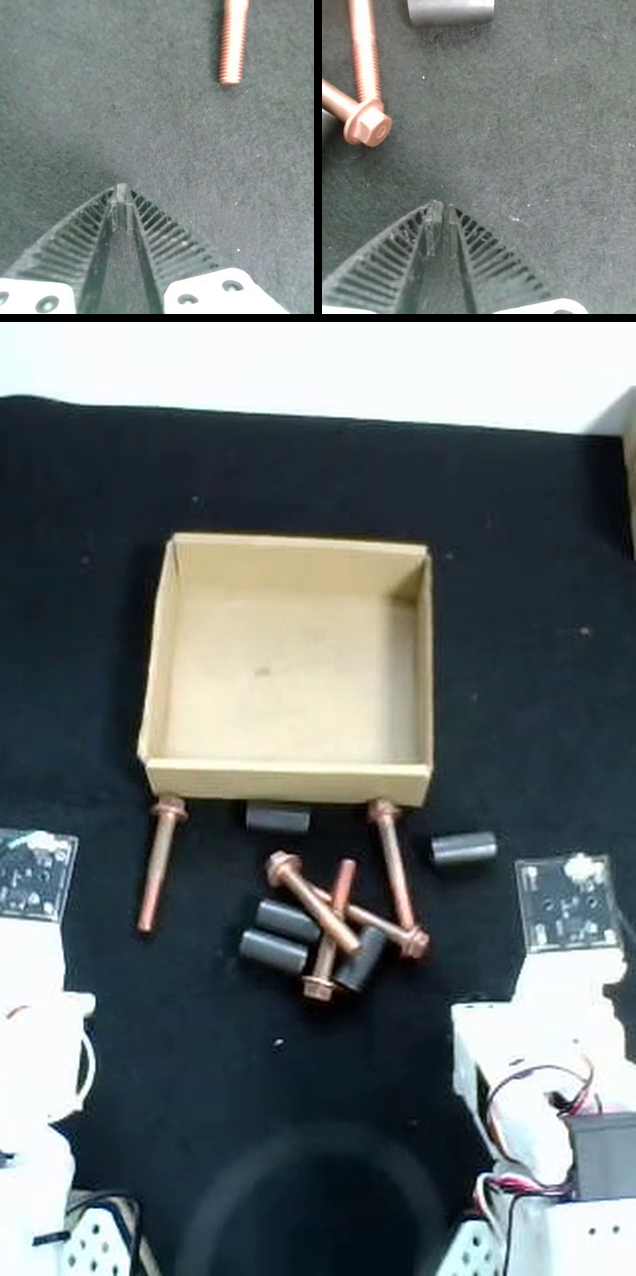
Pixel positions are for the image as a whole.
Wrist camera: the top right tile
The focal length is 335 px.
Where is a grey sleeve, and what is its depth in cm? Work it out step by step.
Pixel: (448, 5)
Edge pixels: (407, 6), (494, 6)
Span in pixels = 494 - 407 = 87 px
Real span ≈ 4.2 cm
Depth = focal length * real span / span in pixels = 335 * 4.2 / 87 = 16.2 cm
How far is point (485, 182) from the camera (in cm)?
16.8
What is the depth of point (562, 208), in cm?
16.5
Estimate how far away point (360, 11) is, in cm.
16.8
